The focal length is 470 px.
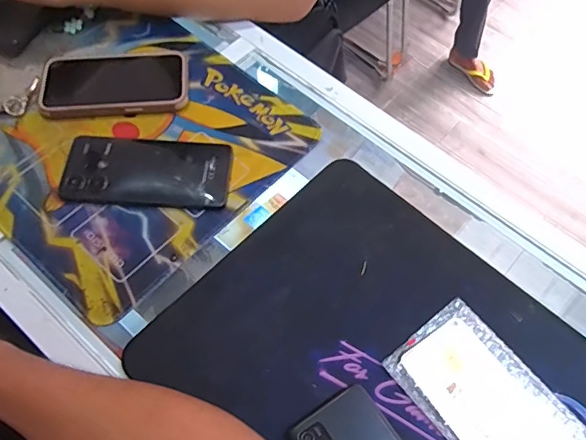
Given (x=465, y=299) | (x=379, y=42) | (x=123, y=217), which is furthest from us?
(x=379, y=42)

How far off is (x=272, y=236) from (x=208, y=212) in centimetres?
6.8

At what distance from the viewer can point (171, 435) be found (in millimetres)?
288

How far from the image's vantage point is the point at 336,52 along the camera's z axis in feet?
2.69

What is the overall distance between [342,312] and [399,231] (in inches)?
3.87

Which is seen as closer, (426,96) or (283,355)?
(283,355)

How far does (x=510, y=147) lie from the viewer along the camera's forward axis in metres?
1.84

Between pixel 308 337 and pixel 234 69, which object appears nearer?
pixel 308 337

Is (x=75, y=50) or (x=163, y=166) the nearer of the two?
(x=163, y=166)

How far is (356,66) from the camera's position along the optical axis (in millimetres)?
1968

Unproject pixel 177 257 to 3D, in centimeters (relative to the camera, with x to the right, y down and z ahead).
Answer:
(-10.5, 3.6, 43.4)

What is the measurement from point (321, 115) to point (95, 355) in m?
0.52

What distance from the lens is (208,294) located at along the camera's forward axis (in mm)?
415

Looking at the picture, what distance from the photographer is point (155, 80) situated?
675mm

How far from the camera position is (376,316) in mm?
404

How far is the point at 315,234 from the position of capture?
0.44 m

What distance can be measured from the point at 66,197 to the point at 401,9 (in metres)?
1.62

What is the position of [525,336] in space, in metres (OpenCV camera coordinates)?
(0.205, 0.103, 0.391)

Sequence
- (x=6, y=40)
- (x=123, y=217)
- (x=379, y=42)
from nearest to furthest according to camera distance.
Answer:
1. (x=123, y=217)
2. (x=6, y=40)
3. (x=379, y=42)

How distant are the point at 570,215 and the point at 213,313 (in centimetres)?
170.8

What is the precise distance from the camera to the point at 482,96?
6.413ft

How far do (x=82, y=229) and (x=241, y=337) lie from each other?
18.5cm

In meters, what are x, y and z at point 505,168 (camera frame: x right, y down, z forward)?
(0.830, -0.193, 1.807)
